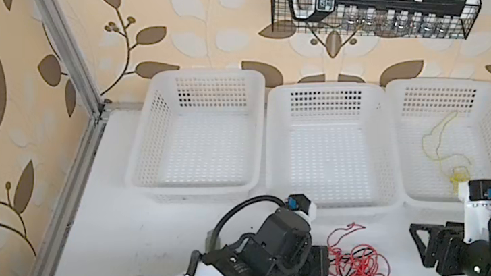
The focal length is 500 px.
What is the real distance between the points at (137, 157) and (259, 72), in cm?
34.1
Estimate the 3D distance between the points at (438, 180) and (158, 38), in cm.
69.2
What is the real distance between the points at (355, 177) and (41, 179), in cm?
65.8
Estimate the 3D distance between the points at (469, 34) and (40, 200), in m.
0.912
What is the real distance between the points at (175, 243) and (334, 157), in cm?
39.4
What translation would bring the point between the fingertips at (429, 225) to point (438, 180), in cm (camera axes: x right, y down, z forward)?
8.8, -6.0, 26.7
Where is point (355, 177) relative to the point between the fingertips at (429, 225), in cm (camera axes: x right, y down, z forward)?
-9.0, -6.5, 28.1
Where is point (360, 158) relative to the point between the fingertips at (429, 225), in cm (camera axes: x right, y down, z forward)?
-7.5, -10.8, 31.7
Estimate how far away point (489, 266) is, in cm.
63.9
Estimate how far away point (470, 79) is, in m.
1.178
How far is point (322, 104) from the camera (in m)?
1.139
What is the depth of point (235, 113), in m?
1.196
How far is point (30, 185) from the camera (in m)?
1.007
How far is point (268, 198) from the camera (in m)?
0.805
